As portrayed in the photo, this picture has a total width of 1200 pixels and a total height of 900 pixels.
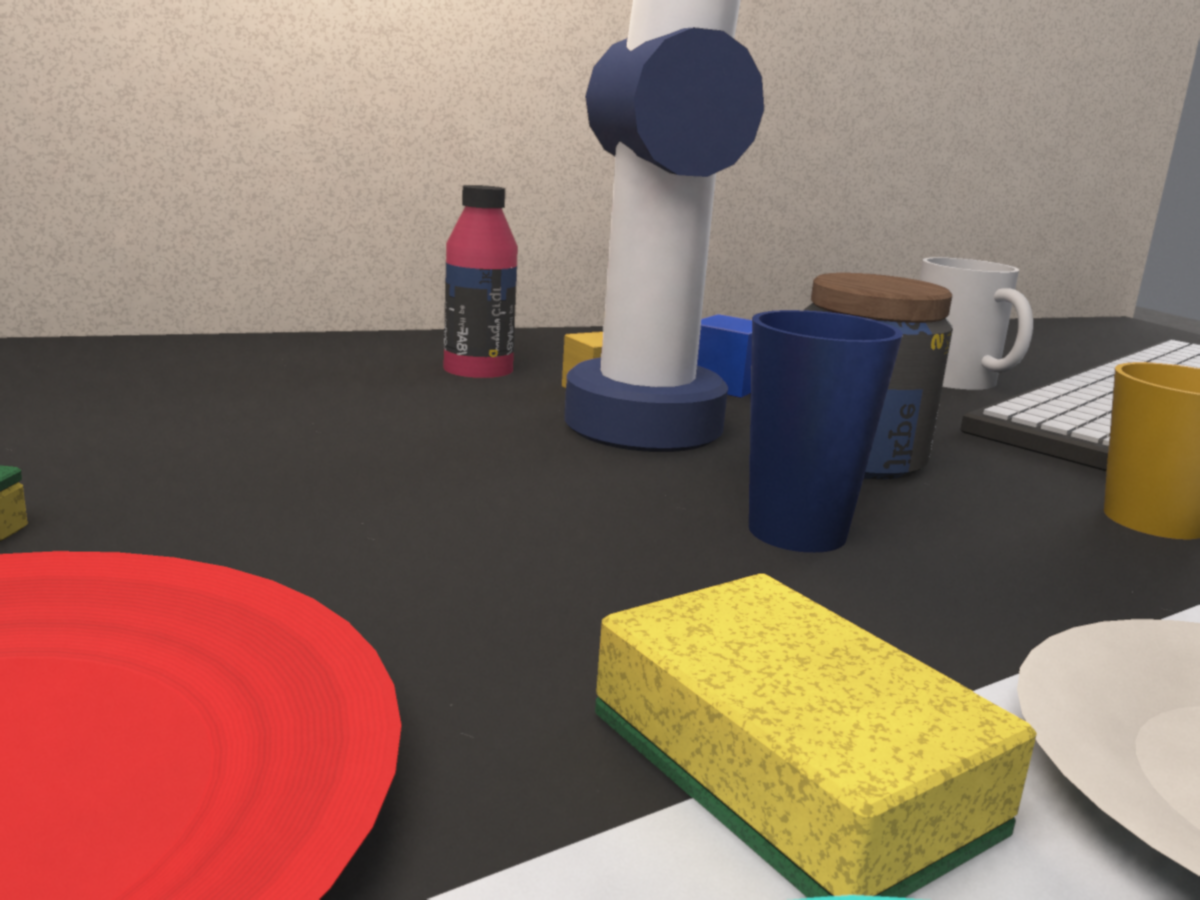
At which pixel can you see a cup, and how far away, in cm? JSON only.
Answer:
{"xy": [813, 422], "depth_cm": 44.6}

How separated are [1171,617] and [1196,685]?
2.98 inches

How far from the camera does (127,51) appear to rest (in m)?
0.716

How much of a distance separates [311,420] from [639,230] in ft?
0.734

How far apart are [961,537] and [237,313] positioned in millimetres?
571

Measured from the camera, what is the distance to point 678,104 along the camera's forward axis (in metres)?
0.536

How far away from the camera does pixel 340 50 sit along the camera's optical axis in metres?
0.769

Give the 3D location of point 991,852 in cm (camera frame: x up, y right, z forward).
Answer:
(-11.1, 10.8, 28.2)

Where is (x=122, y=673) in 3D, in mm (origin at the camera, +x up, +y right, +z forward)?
(-72, -154, 329)

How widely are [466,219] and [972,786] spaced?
1.763 feet

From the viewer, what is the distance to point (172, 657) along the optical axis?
33.5cm

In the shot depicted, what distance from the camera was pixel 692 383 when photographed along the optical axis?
613mm

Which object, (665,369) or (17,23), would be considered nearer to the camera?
(665,369)

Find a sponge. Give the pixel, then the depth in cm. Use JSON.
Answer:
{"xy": [813, 737], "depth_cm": 26.6}

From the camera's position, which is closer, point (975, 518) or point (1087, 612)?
point (1087, 612)

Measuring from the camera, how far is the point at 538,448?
58.7 cm

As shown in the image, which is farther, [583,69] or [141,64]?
[583,69]

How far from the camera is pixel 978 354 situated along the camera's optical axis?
0.785m

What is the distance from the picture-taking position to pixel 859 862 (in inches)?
9.62
